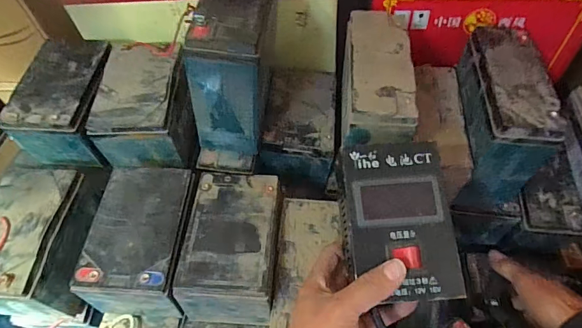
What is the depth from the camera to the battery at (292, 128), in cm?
56.8
